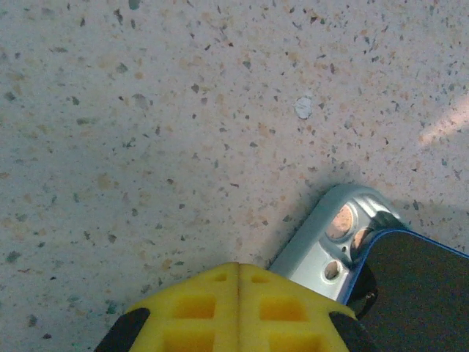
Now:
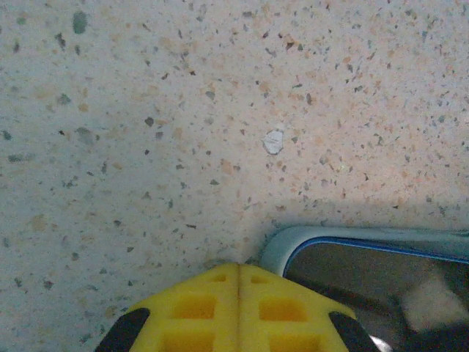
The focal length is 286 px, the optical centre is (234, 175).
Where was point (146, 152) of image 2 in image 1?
[194, 116]
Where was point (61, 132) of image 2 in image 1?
[120, 97]
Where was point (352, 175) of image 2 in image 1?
[374, 139]
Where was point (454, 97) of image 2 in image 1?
[462, 67]
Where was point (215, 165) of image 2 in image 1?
[253, 128]
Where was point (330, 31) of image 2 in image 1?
[347, 6]
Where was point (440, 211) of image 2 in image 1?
[455, 174]
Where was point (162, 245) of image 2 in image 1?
[209, 202]
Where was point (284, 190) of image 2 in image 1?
[315, 152]
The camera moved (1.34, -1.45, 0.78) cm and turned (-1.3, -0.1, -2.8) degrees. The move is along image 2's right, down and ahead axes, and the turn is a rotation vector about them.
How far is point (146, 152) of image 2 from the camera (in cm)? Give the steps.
In image 1: (194, 116)
Lens distortion: small
Corrected for the turn = (194, 116) rotated by (1.3, 0.1, 2.8) degrees = (197, 107)
Parallax in x = 197 - 146 = 51 px
Pixels from centre = 197 - 234 = -37 px
Depth = (focal length * move right - pixels from centre * move ahead) / parallax = (286 * 1.34 - (-37) * 0.78) / 51 = (383.24 - (-28.86)) / 51 = 412.1 / 51 = 8.1 cm
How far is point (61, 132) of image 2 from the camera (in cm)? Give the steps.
In image 1: (120, 97)
Lens distortion: small
Corrected for the turn = (120, 97) rotated by (1.3, 0.1, 2.8) degrees = (124, 85)
Parallax in x = 124 - 61 = 63 px
Pixels from centre = 124 - 234 = -110 px
Depth = (focal length * move right - pixels from centre * move ahead) / parallax = (286 * 1.34 - (-110) * 0.78) / 63 = (383.24 - (-85.8)) / 63 = 469.04 / 63 = 7.4 cm
